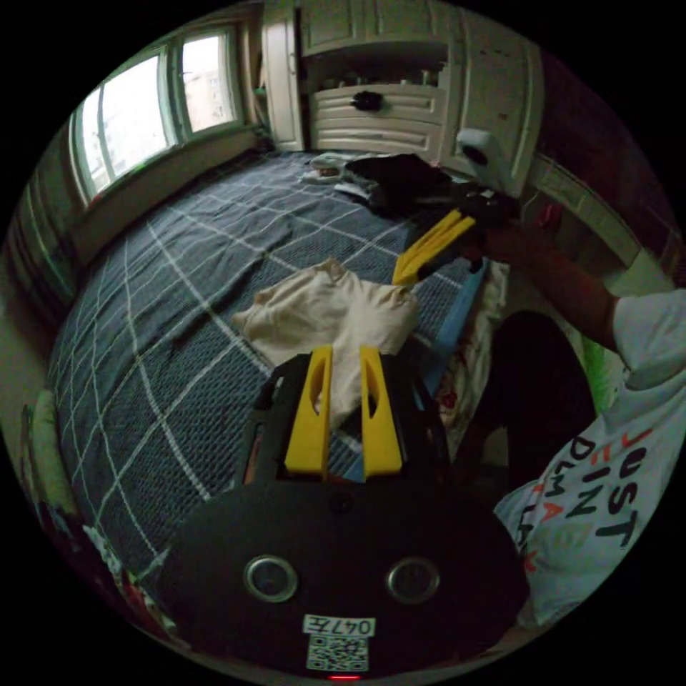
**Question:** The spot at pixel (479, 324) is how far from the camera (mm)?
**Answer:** 440mm

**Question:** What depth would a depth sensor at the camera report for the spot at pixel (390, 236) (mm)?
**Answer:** 619mm

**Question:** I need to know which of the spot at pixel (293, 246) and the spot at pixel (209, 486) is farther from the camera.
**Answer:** the spot at pixel (293, 246)

